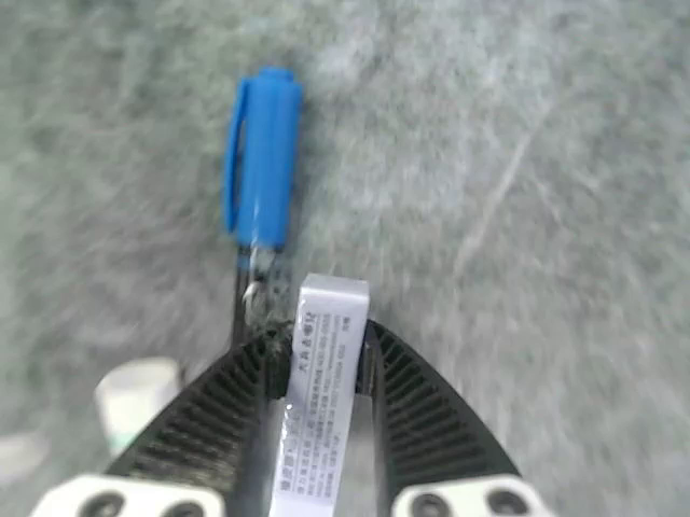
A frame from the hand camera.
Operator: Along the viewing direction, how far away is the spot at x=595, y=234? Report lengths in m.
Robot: Approximately 0.125m
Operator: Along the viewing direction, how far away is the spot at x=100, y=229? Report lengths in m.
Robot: Approximately 0.125m
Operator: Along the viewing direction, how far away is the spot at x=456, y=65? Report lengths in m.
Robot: Approximately 0.116m
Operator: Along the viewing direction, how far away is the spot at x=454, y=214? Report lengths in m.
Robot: Approximately 0.124m
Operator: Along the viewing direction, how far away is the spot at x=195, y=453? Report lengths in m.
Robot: Approximately 0.085m
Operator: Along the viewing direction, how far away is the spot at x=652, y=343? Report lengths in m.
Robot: Approximately 0.132m
